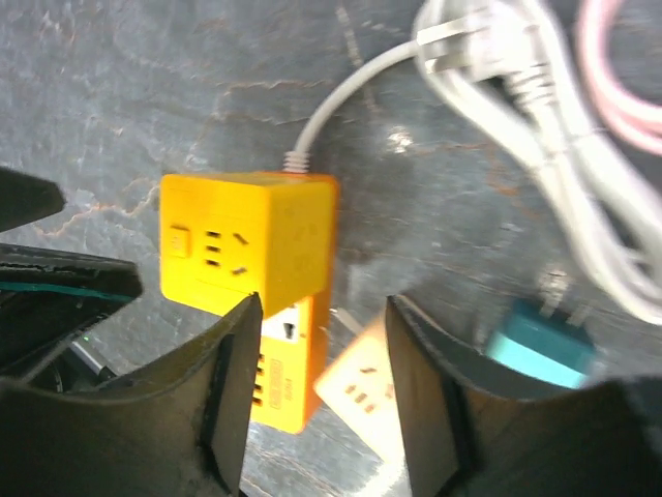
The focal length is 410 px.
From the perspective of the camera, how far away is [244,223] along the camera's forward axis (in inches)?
6.48

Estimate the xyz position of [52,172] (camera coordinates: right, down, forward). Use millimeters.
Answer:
(-235, -66, 341)

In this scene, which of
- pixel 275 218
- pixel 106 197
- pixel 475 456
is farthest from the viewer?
pixel 106 197

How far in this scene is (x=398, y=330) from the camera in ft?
0.375

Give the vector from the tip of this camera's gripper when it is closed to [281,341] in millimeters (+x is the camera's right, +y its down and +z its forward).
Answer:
(-26, 34, 93)

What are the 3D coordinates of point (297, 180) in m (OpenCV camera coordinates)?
(-0.015, -0.033, 0.195)

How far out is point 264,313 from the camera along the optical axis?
0.550 feet

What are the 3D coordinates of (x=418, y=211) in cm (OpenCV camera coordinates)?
(5.0, -2.1, 22.7)

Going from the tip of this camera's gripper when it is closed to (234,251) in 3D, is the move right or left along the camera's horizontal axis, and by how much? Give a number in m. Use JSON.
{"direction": "left", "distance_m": 0.038}

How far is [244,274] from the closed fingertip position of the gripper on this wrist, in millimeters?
40

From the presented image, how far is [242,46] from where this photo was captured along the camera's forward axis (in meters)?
0.251

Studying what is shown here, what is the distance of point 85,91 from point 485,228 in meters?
0.308

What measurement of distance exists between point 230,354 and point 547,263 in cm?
17.3

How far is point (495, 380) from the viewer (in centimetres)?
7.4

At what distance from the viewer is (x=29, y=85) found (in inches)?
13.10

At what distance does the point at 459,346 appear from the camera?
96 millimetres

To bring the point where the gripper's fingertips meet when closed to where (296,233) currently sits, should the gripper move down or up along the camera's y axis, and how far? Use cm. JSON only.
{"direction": "up", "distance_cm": 2.8}

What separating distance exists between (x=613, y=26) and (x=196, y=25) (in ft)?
0.766

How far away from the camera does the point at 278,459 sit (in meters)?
0.299

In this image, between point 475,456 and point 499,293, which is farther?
point 499,293

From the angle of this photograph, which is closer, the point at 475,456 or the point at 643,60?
the point at 475,456

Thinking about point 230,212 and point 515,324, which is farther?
point 515,324

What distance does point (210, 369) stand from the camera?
3.48 inches

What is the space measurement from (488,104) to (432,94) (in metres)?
0.041

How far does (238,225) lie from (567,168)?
14.0 cm

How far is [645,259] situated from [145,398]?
0.196 meters

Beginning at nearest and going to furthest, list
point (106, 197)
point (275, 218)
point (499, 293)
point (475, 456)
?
point (475, 456) → point (275, 218) → point (499, 293) → point (106, 197)
